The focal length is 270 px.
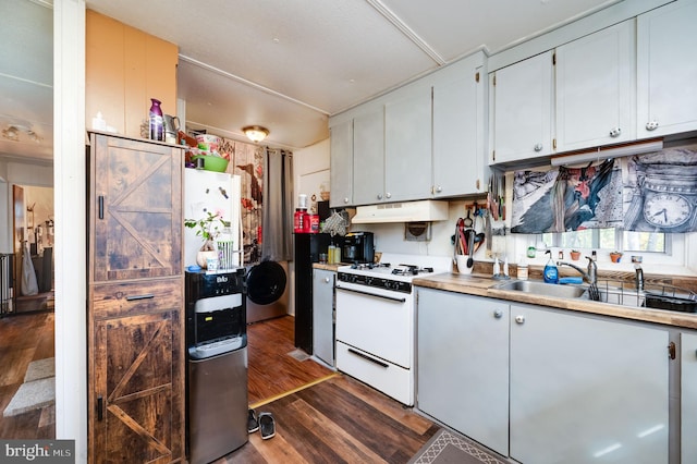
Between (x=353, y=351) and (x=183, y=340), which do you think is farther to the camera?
(x=353, y=351)

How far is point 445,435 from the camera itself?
1.85 meters

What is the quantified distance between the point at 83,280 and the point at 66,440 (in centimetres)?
86

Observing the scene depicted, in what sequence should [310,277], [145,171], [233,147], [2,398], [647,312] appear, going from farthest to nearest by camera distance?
[233,147] > [310,277] > [2,398] > [145,171] > [647,312]

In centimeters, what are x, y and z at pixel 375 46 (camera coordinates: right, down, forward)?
(19, -132, 195)

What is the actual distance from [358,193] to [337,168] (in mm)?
452

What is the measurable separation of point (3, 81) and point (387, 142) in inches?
102

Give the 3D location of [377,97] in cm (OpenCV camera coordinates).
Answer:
(28, -131, 268)

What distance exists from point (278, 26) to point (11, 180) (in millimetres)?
1918

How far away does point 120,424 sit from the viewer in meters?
1.41

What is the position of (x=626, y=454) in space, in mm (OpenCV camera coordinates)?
(1294, 1036, 1275)

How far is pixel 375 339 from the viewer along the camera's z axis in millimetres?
2330

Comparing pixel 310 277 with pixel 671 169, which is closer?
pixel 671 169

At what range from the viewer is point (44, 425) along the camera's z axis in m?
1.67

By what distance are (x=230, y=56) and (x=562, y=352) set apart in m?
2.88

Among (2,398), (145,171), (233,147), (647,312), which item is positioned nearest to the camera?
(647,312)

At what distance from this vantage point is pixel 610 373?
1324 mm

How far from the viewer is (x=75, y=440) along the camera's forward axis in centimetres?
151

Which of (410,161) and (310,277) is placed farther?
(310,277)

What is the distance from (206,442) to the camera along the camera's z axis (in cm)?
161

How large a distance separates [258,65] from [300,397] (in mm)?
2712

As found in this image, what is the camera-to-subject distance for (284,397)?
7.48 feet

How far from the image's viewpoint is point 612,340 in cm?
132
